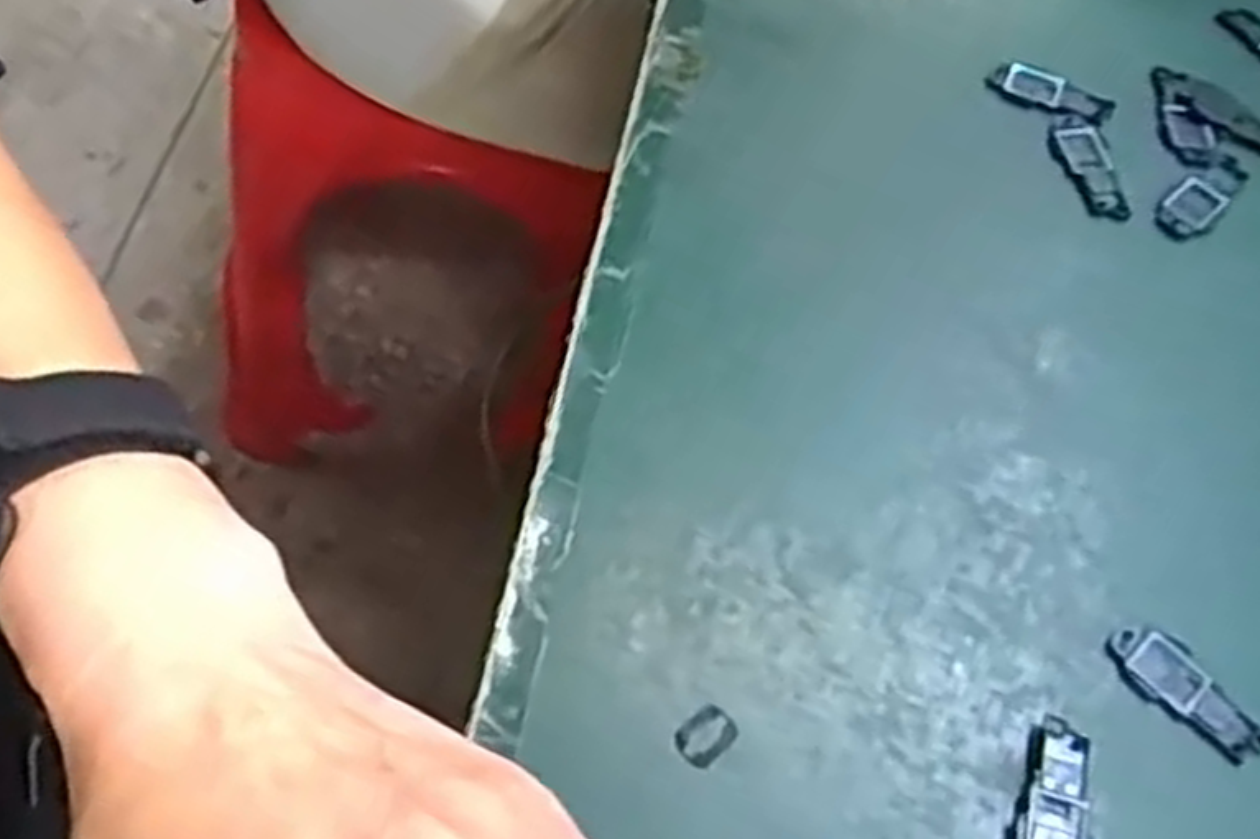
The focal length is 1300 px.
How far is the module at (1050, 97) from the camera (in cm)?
42.9
